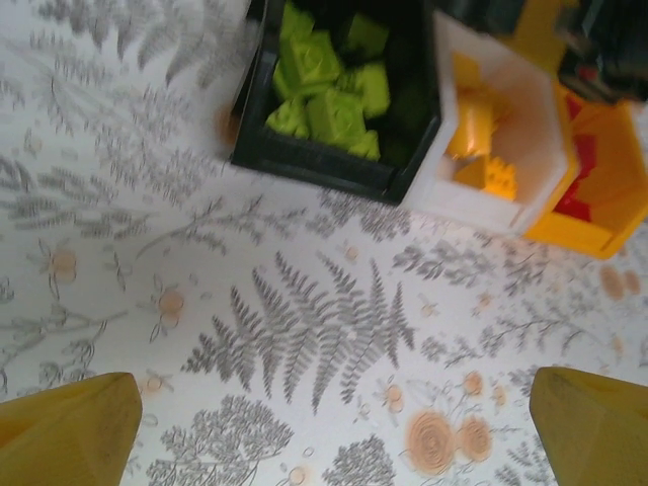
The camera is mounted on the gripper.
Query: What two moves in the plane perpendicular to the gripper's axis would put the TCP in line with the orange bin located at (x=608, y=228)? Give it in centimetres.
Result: Right by 26.8 centimetres, then down by 8.0 centimetres
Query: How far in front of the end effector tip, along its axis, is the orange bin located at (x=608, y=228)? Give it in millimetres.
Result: 278 millimetres
